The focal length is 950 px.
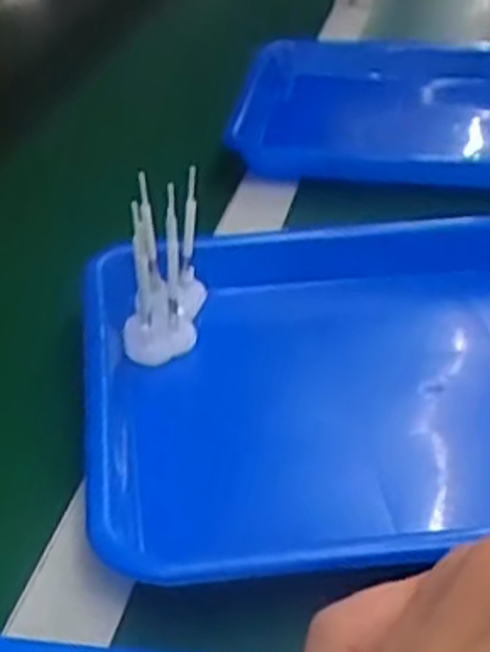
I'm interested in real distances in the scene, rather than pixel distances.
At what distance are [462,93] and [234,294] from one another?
1.325 ft

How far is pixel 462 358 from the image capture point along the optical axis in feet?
1.593

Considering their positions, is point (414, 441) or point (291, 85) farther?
point (291, 85)

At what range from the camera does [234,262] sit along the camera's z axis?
1.737 feet

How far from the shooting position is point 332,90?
83.2cm

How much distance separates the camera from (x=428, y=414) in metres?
0.451

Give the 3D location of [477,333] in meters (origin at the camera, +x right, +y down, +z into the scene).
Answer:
(0.121, 0.005, 0.508)

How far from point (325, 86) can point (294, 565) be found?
0.570 metres

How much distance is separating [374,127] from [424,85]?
2.07 inches

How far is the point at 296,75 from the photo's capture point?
81.1 cm

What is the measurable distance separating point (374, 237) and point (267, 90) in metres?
0.322

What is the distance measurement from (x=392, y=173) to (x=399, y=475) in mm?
292

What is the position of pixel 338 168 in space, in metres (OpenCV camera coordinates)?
(0.062, -0.106, 0.654)

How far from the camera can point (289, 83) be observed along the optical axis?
81.6cm

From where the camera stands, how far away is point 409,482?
1.342ft

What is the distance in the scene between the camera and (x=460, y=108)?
32.82 inches

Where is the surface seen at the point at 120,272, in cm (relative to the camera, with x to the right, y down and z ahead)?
(-6.5, -2.8, 49.6)

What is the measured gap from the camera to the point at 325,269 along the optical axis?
1.778 ft

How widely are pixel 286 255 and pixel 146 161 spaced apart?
1.029 meters
